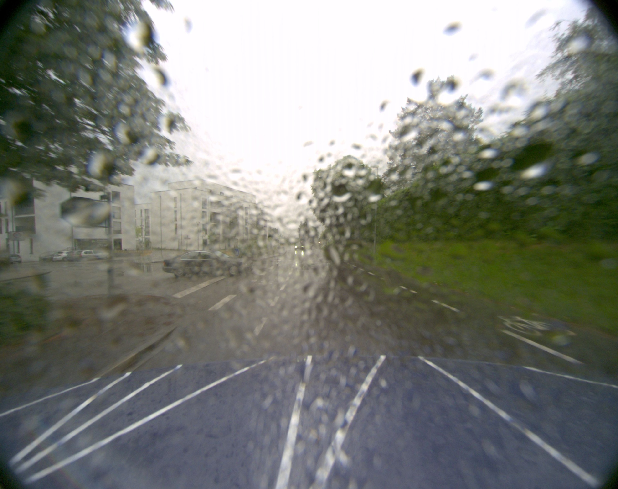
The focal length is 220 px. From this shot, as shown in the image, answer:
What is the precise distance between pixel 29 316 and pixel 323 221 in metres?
32.9

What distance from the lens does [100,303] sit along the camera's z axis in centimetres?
680

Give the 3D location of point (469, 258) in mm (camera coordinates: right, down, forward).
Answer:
(6578, 494, 8989)

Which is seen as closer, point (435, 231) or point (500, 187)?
point (500, 187)

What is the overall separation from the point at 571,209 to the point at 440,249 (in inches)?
215

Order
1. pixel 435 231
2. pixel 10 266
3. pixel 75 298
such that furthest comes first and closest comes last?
pixel 10 266, pixel 435 231, pixel 75 298

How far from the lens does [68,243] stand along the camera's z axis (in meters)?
36.2

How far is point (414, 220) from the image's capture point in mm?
15460

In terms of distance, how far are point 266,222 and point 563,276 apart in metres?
72.3

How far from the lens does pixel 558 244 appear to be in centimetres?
714

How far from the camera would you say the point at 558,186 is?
7144mm

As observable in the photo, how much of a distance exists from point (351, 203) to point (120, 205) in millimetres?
44975

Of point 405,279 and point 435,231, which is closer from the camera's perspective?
point 405,279

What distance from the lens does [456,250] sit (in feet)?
35.1

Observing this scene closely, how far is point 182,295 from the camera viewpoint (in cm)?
772

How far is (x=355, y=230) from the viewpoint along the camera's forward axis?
2880 centimetres

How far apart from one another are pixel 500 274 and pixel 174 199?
2208 inches

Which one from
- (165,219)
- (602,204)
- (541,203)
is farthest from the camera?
(165,219)

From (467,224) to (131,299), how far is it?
14.5 metres

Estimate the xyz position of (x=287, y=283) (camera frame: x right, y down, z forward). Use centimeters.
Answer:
(-103, 163, 978)

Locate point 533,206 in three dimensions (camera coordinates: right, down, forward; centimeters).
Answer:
(787, -143, 766)

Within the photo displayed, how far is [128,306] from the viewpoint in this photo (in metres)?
6.16

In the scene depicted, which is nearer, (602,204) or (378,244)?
(602,204)
